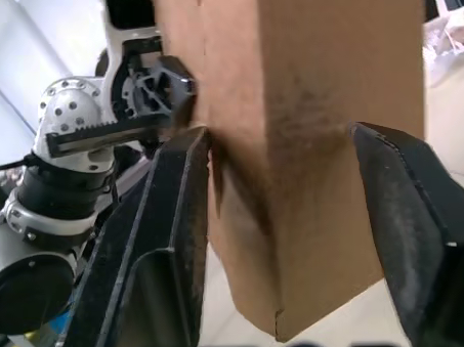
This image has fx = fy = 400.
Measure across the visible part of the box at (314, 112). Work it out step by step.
True size ≈ 7.0 cm
Edge pixels: (196, 112), (423, 113)
Size in the image = √((423 − 196)² + (113 − 112)²) = 227 px
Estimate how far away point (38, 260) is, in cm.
27.0
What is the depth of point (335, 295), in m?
0.108
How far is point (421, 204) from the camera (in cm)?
6.3
